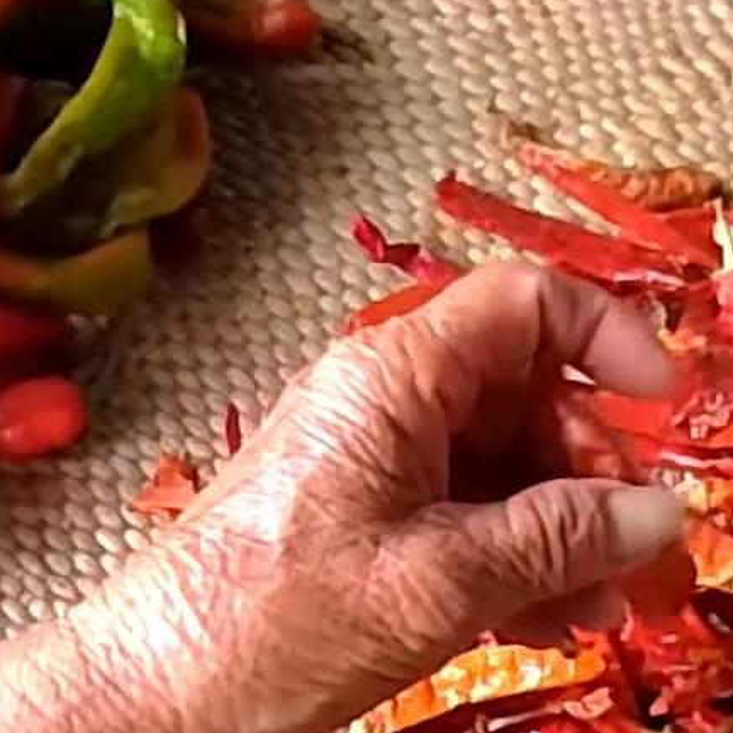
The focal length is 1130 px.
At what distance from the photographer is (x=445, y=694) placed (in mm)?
319

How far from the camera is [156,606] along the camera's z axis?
19.6cm

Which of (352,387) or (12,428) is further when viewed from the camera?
(12,428)

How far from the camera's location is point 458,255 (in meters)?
0.42

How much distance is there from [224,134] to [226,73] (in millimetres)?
36

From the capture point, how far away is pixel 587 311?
9.25 inches

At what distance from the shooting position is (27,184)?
35.7 cm

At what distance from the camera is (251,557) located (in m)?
0.20

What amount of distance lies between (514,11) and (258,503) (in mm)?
340

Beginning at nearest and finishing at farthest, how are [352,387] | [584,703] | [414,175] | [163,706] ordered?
[163,706], [352,387], [584,703], [414,175]

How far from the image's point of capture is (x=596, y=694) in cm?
30.9

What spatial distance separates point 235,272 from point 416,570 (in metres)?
0.23

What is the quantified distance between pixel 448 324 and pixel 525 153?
0.23 metres

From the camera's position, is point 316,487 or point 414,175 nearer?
point 316,487

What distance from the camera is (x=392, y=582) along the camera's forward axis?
0.20m

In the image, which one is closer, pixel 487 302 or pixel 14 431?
pixel 487 302

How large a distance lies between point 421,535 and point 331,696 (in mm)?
33

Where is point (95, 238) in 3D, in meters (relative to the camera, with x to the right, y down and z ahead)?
(-0.092, -0.043, 0.384)

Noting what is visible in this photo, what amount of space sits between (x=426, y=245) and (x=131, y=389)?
12.0cm

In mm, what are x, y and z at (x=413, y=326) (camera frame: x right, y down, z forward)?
(9, -7, 219)

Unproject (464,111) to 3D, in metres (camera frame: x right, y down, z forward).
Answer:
(0.038, -0.099, 0.455)

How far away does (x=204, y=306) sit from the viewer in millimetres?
404

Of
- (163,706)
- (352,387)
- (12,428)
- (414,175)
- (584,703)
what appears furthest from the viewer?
(414,175)
